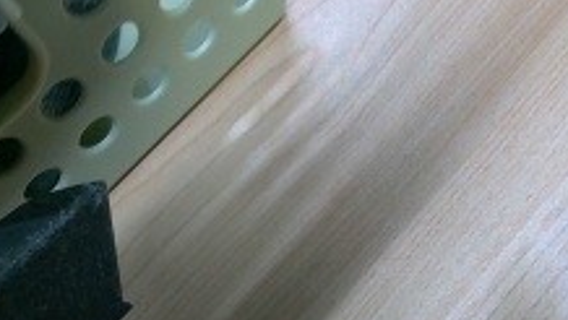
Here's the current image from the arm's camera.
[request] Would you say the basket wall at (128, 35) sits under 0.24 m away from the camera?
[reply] Yes
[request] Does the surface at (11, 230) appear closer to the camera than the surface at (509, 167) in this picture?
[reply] Yes
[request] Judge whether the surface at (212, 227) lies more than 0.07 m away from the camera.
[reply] Yes
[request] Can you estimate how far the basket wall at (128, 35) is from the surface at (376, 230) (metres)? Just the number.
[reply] 0.067
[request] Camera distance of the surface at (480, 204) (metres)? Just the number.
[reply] 0.128
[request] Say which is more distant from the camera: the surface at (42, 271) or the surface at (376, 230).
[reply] surface at (376, 230)
